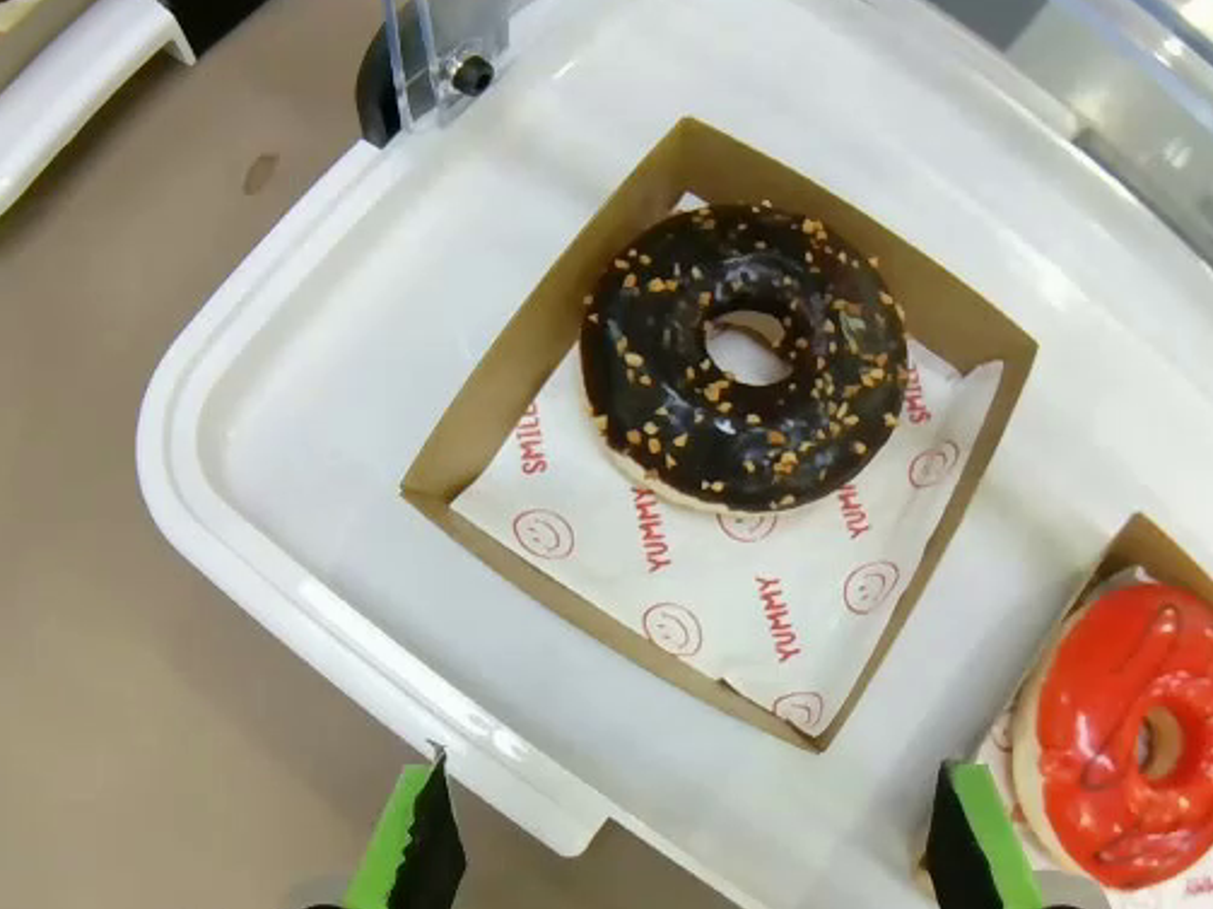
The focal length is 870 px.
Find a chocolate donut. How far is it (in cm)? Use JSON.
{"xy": [715, 440], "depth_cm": 22.0}
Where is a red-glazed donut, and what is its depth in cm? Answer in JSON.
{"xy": [1139, 714], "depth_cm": 22.3}
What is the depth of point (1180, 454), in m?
0.28
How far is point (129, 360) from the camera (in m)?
0.24
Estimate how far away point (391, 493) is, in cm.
23.7
